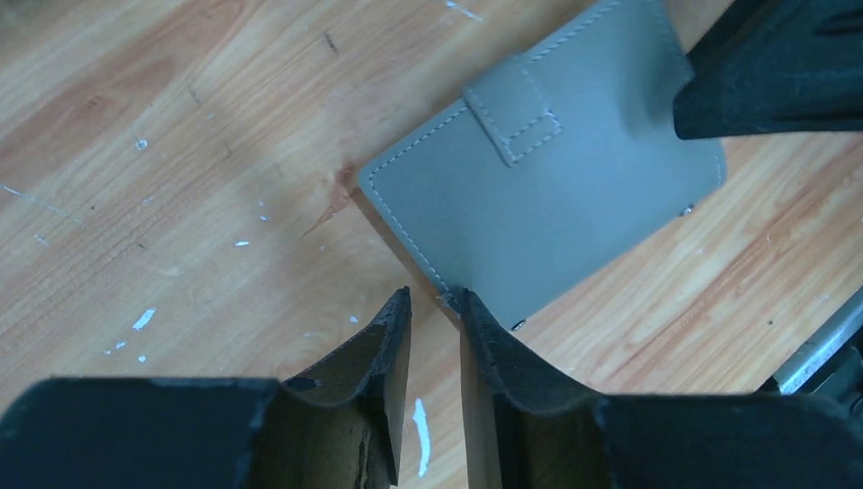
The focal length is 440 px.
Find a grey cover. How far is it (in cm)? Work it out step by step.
Location: (547, 172)
Edge pixels: (413, 256), (690, 71)
Apparent size = sqrt((690 - 413)^2 + (256 - 71)^2) = 333 px
Real size ≈ 10.5 cm
Distance = focal length * real size / apparent size = 440 * 10.5 / 333 = 13.9 cm
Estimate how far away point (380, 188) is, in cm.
13.9
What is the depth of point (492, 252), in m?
0.144
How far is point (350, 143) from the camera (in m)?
0.146
